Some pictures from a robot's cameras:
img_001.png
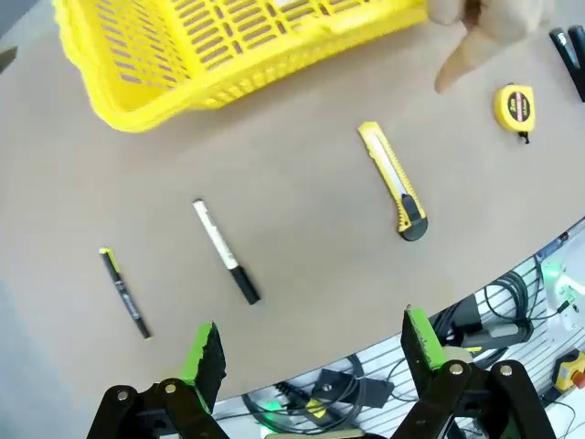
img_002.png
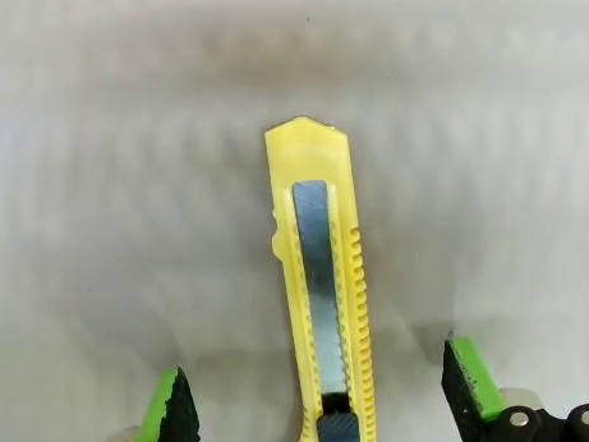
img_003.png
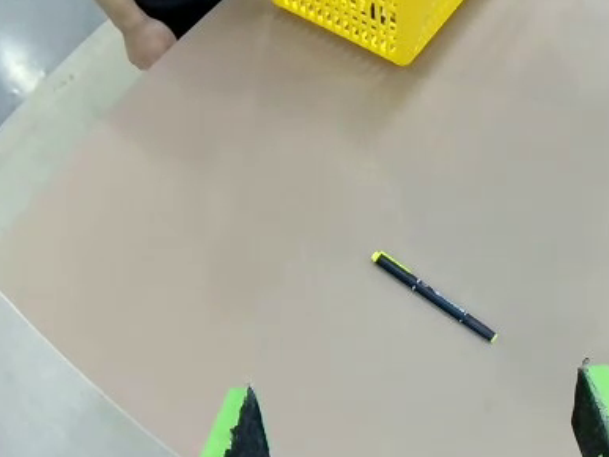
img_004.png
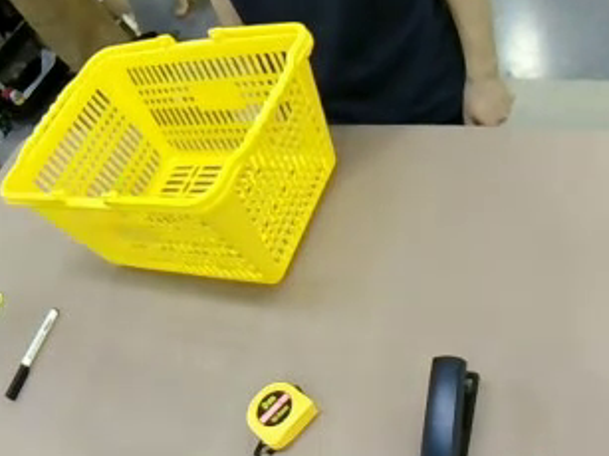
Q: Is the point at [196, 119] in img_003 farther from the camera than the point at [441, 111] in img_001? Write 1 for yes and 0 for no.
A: 1
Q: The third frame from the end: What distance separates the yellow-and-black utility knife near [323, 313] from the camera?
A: Approximately 13.6 cm
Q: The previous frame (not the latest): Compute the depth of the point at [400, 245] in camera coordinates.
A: Approximately 52.3 cm
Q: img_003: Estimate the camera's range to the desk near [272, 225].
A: Approximately 53.9 cm
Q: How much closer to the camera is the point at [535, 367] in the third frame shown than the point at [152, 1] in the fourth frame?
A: 309.1 cm
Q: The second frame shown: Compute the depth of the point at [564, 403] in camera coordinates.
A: Approximately 15.9 cm
